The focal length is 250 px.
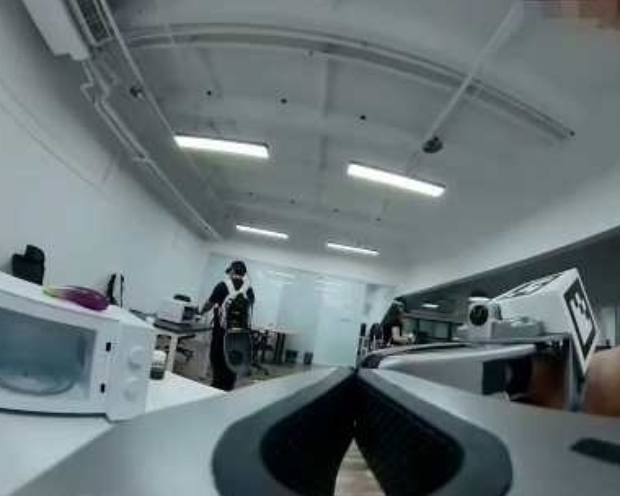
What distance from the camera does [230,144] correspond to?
2810mm

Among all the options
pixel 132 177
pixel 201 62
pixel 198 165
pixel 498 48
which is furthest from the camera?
pixel 198 165

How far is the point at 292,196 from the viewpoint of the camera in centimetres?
565.4

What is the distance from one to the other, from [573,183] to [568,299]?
3252mm

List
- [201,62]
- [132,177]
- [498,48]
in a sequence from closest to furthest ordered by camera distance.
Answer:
[498,48] < [201,62] < [132,177]

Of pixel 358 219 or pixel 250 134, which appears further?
pixel 358 219

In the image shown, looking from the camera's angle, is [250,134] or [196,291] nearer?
[250,134]

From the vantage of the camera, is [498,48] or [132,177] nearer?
[498,48]

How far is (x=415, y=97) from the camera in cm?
239.4

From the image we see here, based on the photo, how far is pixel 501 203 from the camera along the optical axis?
3007 mm

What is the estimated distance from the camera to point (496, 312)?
6.12 inches

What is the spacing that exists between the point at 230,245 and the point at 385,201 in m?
3.856

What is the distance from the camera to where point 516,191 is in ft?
8.881

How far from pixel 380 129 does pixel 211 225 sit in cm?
482.0

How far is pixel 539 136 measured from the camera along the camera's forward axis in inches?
83.26

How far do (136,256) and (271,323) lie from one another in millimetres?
3140

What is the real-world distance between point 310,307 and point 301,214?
2249 mm

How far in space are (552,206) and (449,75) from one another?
197.6 cm

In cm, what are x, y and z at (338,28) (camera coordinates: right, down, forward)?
(17.0, -190.8, 172.9)

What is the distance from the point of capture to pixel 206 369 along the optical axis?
3.441 meters

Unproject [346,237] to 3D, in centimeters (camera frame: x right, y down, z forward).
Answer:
(91.8, -27.2, 615.4)

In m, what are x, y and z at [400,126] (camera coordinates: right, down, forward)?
(1.147, -1.627, 2.915)

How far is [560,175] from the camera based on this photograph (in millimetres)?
1939
